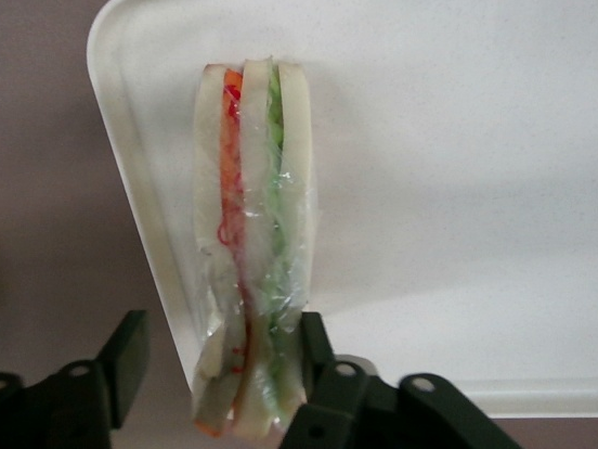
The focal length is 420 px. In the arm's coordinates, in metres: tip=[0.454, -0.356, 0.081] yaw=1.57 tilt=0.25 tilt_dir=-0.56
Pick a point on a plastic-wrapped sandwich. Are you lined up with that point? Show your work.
Plastic-wrapped sandwich: at (256, 244)
Where the gripper would land: (226, 329)
Offset right in the image ≈ 0.012 m
Offset up in the image ≈ 0.038 m
Image right, in the arm's axes = (cos(yaw), sin(yaw)) = (cos(1.57), sin(1.57)) = (0.001, 1.000)
Image up, in the arm's axes = (-sin(yaw), cos(yaw)) = (-1.000, 0.001)
Move = offset right * image right + offset up * image up = 0.012 * (0.001, 1.000) + 0.038 * (-1.000, 0.001) = (-0.038, 0.012) m
Goal = tip + move = (0.454, -0.356) + (-0.038, 0.012) = (0.416, -0.344) m
Distance to move = sqrt((-0.038)^2 + 0.012^2) = 0.040 m
Lined up (within 0.02 m)? 0.040 >= 0.02, so no
